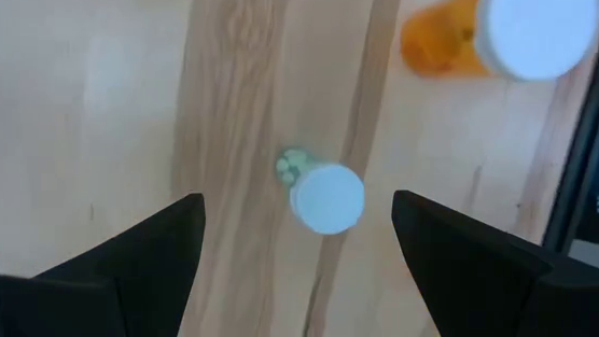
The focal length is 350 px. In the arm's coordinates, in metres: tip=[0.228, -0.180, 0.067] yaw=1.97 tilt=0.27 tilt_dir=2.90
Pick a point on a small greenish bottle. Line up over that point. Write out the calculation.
Small greenish bottle: pixel (326, 197)
Where the gripper would land: (287, 195)
Error right in the image ≈ 0.014 m
Error up in the image ≈ 0.000 m
Image right, in the arm's axes = (cos(yaw), sin(yaw)) = (cos(1.97), sin(1.97)) = (-0.389, 0.921)
Image up, in the arm's axes = (-sin(yaw), cos(yaw)) = (-0.921, -0.389)
Move = error right × image right + error up × image up = 0.014 × (-0.389, 0.921) + 0.000 × (-0.921, -0.389) = (-0.005, 0.013) m
Target = tip + move = (0.228, -0.180) + (-0.005, 0.013) = (0.223, -0.167) m
Distance to move = √((-0.005)² + 0.013²) = 0.014 m
Lined up already (within 0.02 m)? 0.014 < 0.02, so yes
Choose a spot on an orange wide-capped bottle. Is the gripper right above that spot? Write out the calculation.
Orange wide-capped bottle: pixel (535, 14)
Where the gripper would land: (287, 195)
Error right in the image ≈ 0.083 m
Error up in the image ≈ 0.061 m
Image right, in the arm's axes = (cos(yaw), sin(yaw)) = (cos(1.97), sin(1.97)) = (-0.389, 0.921)
Image up, in the arm's axes = (-sin(yaw), cos(yaw)) = (-0.921, -0.389)
Move = error right × image right + error up × image up = 0.083 × (-0.389, 0.921) + 0.061 × (-0.921, -0.389) = (-0.088, 0.053) m
Target = tip + move = (0.228, -0.180) + (-0.088, 0.053) = (0.140, -0.127) m
Distance to move = √((-0.088)² + 0.053²) = 0.103 m
Lined up (within 0.02 m)? 0.103 ≥ 0.02, so no
